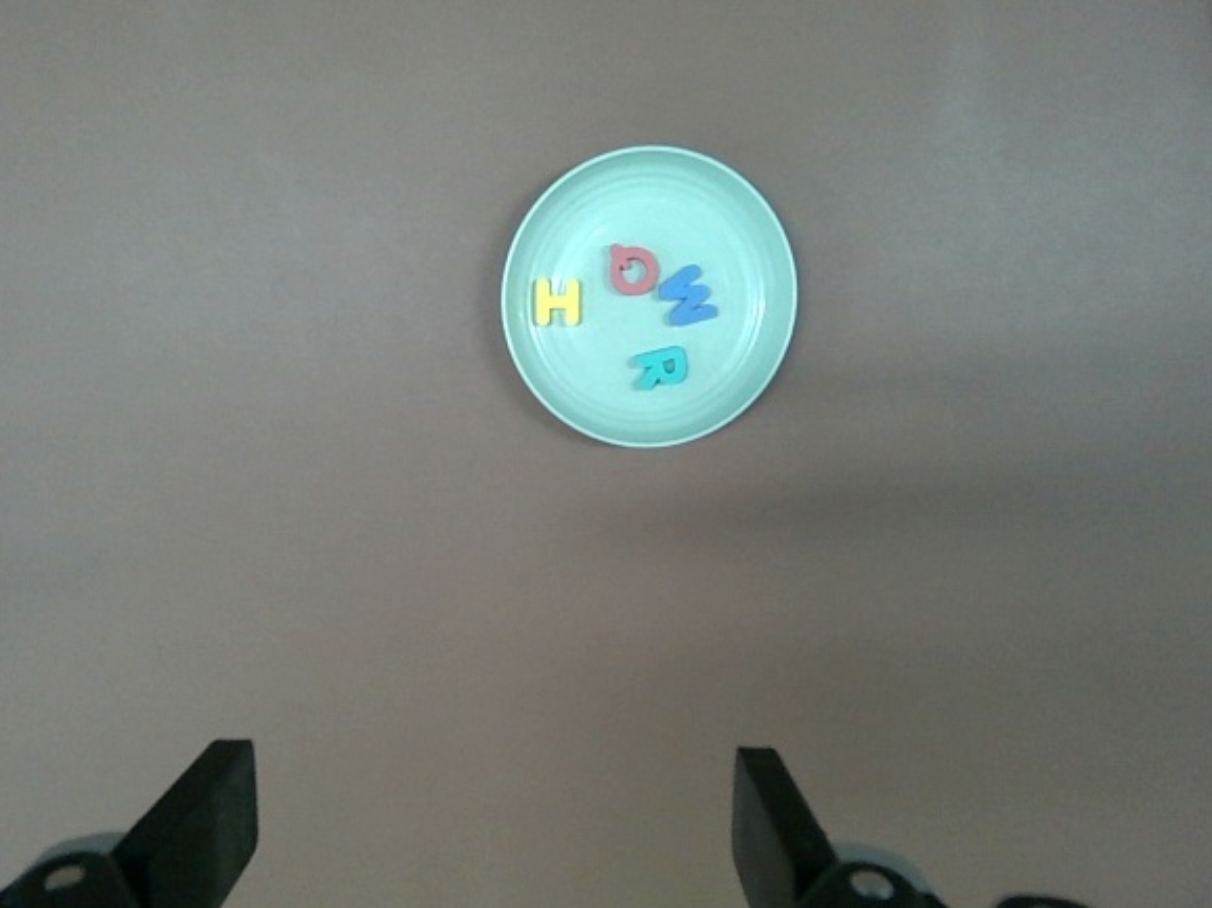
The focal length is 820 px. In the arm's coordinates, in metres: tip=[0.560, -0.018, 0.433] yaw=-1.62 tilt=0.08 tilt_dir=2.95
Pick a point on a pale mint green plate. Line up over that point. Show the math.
Pale mint green plate: at (632, 378)
Spot straight below the gripper: (540, 465)
Error right in the image: about 0.067 m
Error up in the image: about 0.063 m
Image right, in the arm's axes = (cos(yaw), sin(yaw)) = (cos(-1.62), sin(-1.62)) = (-0.049, -0.999)
Image up, in the arm's axes = (-sin(yaw), cos(yaw)) = (0.999, -0.049)
Move = error right * image right + error up * image up = 0.067 * (-0.049, -0.999) + 0.063 * (0.999, -0.049) = (0.060, -0.070) m
Goal = tip + move = (0.560, -0.018) + (0.060, -0.070) = (0.620, -0.088) m
Distance to move = sqrt(0.060^2 + (-0.070)^2) = 0.092 m
Lined up before moving (within 0.02 m)? 0.092 >= 0.02, so no
